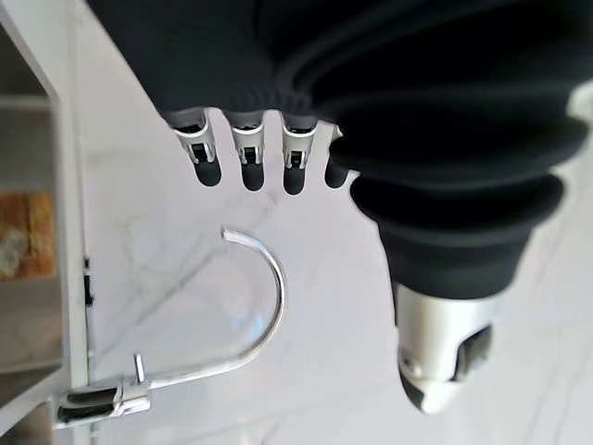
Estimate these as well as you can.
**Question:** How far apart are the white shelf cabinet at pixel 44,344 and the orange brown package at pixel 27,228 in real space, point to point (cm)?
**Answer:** 13.9 centimeters.

